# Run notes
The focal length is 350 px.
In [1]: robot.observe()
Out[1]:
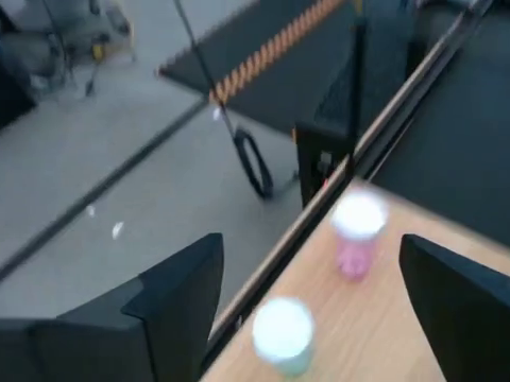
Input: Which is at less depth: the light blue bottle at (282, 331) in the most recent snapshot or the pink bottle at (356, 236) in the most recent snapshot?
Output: light blue bottle
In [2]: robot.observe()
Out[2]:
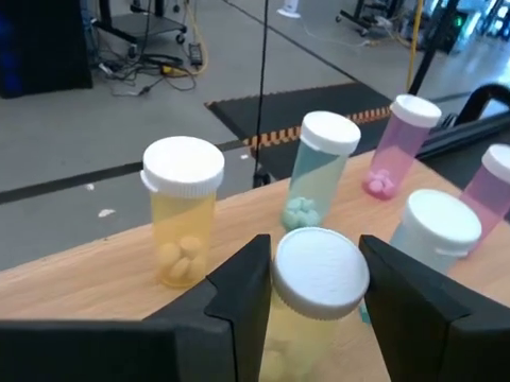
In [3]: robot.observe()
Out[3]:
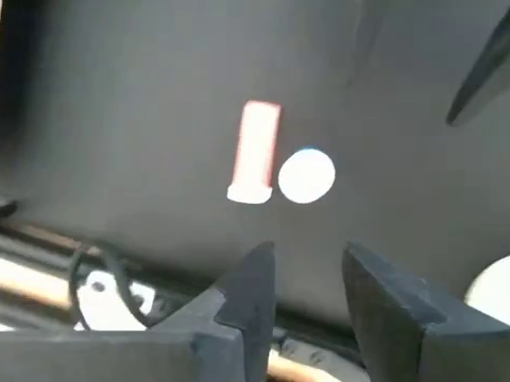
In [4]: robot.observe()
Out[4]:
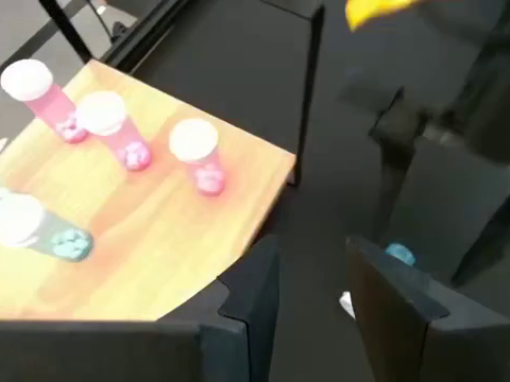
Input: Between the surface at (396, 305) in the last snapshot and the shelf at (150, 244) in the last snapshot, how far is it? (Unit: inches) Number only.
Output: 7.7
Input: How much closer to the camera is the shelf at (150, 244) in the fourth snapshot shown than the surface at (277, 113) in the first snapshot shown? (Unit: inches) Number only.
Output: 53.3
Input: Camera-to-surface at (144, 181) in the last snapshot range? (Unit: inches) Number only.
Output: 10.0
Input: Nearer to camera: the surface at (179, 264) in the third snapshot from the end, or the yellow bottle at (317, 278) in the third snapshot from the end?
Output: yellow bottle at (317, 278) in the third snapshot from the end
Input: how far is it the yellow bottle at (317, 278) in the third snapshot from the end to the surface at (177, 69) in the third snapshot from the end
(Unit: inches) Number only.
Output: 97.3
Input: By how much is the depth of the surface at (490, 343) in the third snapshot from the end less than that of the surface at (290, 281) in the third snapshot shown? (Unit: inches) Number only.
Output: 8.5
